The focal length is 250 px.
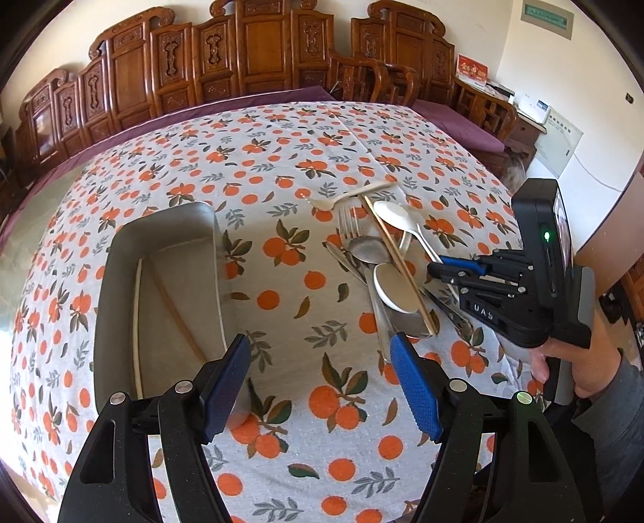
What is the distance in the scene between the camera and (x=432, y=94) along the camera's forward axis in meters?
1.120

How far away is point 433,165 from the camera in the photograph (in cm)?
40.4

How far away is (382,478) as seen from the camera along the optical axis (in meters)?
0.142

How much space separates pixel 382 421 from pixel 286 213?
24.7 centimetres

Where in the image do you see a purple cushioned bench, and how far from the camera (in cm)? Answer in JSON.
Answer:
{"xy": [463, 125], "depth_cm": 88.8}

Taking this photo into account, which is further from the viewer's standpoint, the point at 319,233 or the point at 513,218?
the point at 513,218

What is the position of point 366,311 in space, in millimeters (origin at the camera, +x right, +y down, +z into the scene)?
(42, 35, 228)

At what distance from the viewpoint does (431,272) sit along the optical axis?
249 millimetres

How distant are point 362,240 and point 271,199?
0.131 m

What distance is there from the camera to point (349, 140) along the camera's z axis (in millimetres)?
426

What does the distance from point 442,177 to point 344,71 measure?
2.749ft

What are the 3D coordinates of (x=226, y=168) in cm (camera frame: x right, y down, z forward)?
(-15.1, -16.7, 34.9)

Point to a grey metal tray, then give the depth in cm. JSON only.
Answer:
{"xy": [121, 258], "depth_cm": 19.9}

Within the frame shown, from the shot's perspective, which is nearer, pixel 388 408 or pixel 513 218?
pixel 388 408

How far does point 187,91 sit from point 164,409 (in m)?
1.358

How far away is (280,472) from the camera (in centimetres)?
14.3

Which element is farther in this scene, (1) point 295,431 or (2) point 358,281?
(2) point 358,281

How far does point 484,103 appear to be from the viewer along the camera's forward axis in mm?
904

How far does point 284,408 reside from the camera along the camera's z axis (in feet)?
0.571
